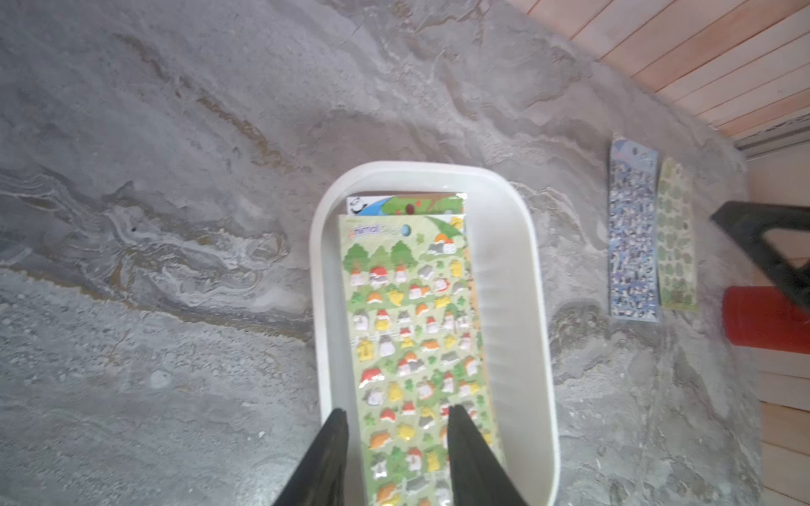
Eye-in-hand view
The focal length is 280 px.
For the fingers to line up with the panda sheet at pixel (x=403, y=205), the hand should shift 4 millimeters right.
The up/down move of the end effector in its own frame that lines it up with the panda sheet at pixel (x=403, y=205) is 29 millimeters up.
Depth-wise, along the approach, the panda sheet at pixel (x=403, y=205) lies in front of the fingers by 127 millimeters.
